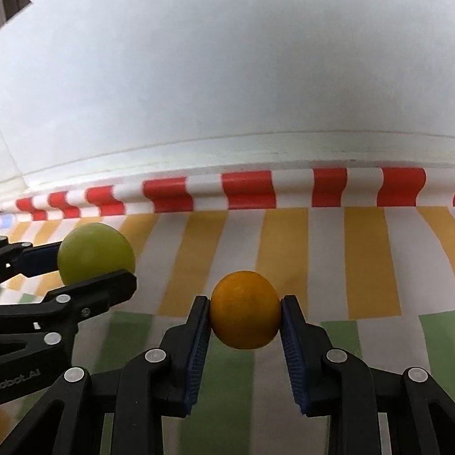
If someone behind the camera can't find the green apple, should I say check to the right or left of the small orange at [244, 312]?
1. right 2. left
2
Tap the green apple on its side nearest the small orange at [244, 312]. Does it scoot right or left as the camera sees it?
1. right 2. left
2
